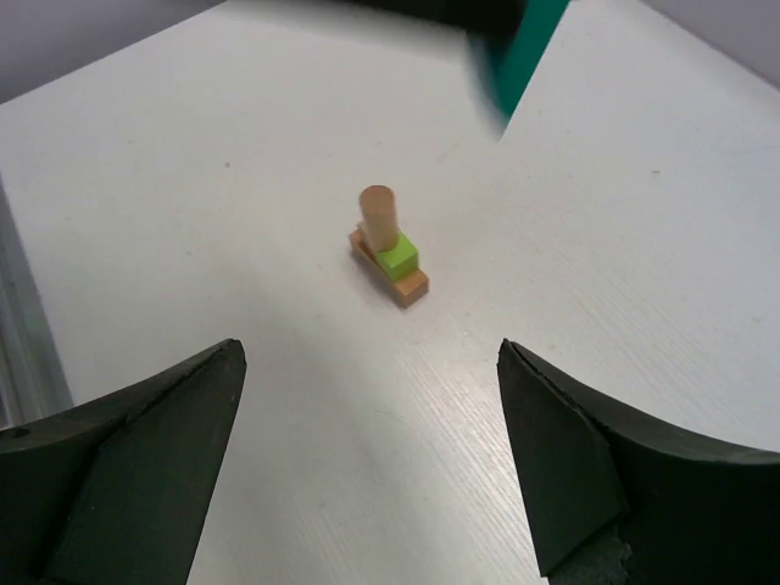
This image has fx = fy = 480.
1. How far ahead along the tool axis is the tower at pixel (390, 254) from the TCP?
6.8 inches
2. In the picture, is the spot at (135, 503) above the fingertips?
no
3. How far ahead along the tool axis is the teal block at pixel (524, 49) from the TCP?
0.8 inches
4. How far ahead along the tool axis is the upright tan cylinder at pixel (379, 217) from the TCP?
6.5 inches
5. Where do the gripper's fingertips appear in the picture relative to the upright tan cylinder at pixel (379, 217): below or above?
below
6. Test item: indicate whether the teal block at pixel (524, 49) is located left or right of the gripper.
right
